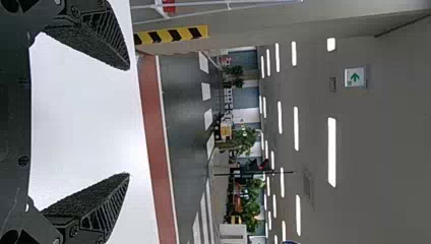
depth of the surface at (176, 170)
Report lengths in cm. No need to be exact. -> 357 centimeters
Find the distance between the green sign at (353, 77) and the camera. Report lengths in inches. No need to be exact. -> 109 inches
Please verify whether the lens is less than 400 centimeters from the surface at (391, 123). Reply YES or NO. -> YES
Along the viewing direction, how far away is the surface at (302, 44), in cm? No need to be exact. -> 543 centimeters
